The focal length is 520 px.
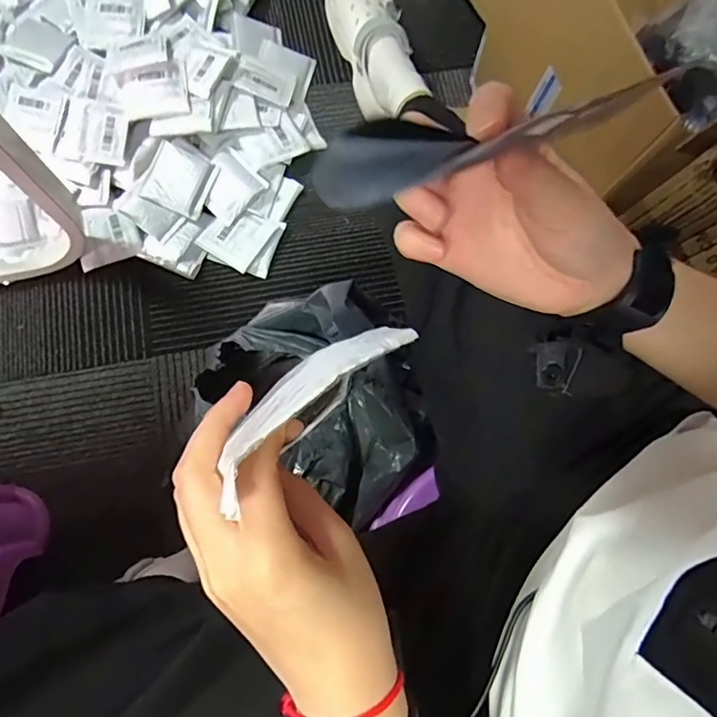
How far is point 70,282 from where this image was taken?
90.1cm

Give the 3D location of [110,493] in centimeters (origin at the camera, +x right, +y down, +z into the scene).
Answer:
(-38.8, 21.2, 81.0)

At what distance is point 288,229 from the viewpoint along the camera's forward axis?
953mm

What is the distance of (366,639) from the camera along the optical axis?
0.219 m

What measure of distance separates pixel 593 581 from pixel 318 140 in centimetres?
92.3

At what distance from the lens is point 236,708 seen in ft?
1.004

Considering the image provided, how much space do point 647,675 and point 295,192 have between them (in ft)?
2.904

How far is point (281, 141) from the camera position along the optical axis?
3.087 ft

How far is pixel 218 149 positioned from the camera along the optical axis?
3.082ft

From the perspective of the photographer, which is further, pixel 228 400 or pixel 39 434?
pixel 39 434

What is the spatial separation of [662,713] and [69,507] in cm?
83.5

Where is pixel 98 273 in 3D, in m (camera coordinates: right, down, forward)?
(-0.454, -0.149, 0.905)

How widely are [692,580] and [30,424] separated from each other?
3.025 ft

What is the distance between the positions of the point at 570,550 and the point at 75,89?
1.050 meters

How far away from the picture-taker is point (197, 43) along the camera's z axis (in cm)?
92.7

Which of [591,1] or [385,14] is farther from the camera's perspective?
[385,14]

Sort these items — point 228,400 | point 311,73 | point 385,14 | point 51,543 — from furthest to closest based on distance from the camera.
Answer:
point 311,73
point 385,14
point 51,543
point 228,400

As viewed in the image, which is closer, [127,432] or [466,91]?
[127,432]

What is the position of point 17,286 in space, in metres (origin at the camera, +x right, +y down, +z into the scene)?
(-0.595, -0.126, 0.905)

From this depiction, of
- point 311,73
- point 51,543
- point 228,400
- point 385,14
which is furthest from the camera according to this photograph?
point 311,73

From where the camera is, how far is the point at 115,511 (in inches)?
31.58

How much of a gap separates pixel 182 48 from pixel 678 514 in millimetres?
1028

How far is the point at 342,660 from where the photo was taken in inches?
8.23
